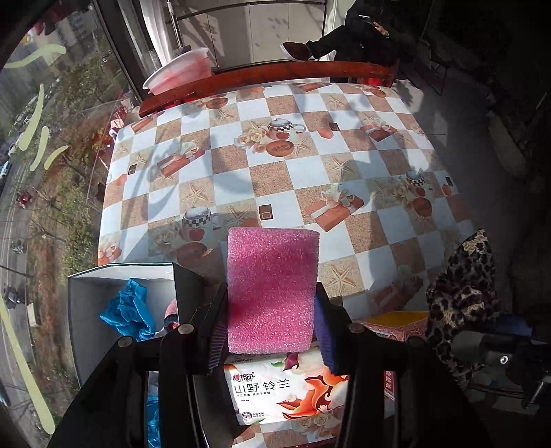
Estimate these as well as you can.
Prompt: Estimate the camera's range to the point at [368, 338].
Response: 6.8 cm

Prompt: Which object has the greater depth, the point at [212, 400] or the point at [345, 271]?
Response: The point at [345, 271]

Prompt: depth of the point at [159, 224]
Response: 32.5 cm

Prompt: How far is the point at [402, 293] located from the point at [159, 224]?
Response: 41.3 cm

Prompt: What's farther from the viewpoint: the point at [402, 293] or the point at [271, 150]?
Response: The point at [271, 150]

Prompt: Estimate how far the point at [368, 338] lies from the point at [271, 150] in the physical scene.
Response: 35.6 cm

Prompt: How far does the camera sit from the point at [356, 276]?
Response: 29.0 cm

